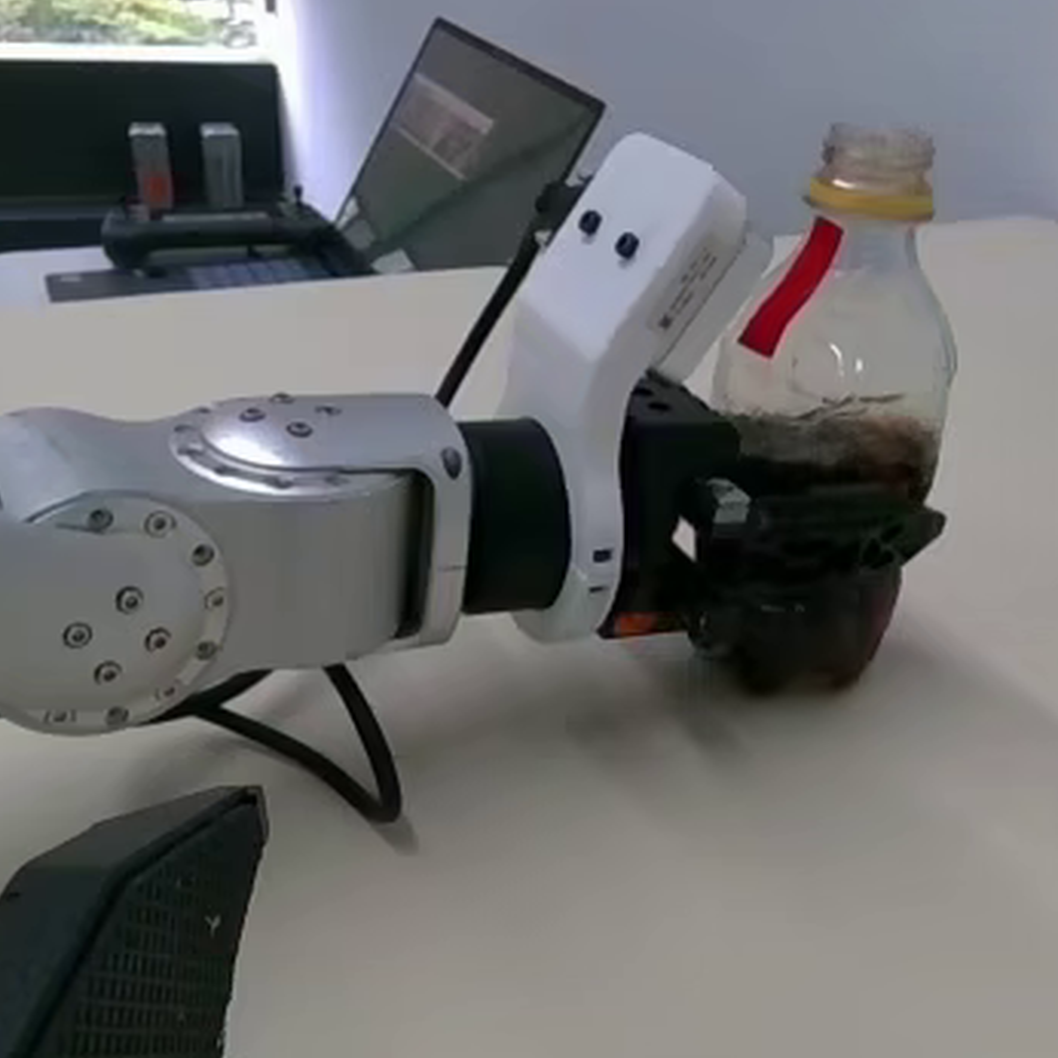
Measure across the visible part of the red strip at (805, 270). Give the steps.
Actual span ≈ 3.8 cm
Edges: (753, 349), (836, 224)
Span in the image = √((836 − 753)² + (349 − 224)²) = 150 px
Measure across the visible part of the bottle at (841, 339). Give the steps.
Actual span ≈ 8.6 cm
Edges: (817, 465), (882, 129)
Span in the image = √((882 − 817)² + (465 − 129)²) = 342 px
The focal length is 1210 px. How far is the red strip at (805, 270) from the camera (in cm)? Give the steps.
Distance from the camera = focal length × actual span / span in the image = 1210 × 3.8 / 150 = 30.7 cm
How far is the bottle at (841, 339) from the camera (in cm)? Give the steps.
Distance from the camera = focal length × actual span / span in the image = 1210 × 8.6 / 342 = 30.4 cm
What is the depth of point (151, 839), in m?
0.083
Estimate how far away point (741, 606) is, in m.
0.331
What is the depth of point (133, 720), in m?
0.263
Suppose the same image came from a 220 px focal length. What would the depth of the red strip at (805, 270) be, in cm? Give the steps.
Distance from the camera = focal length × actual span / span in the image = 220 × 3.8 / 150 = 5.6 cm
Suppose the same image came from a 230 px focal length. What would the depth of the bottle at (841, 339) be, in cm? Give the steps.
Distance from the camera = focal length × actual span / span in the image = 230 × 8.6 / 342 = 5.8 cm
